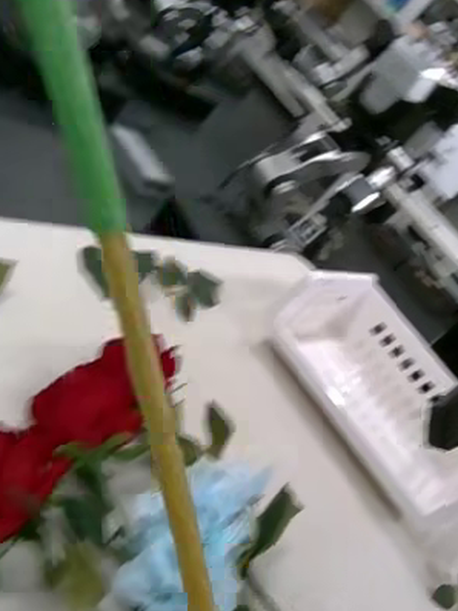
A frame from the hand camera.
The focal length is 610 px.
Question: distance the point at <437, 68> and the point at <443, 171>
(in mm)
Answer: I get 820 millimetres.

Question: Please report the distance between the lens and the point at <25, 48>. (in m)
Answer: The depth is 2.686 metres.

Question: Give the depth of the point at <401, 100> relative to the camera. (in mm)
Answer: Roughly 2275 millimetres.

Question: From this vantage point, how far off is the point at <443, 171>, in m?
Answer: It's roughly 2.999 metres from the lens.

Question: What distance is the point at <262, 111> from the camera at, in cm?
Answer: Somewhere near 609.0 centimetres.

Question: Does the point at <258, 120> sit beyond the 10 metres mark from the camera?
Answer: No.

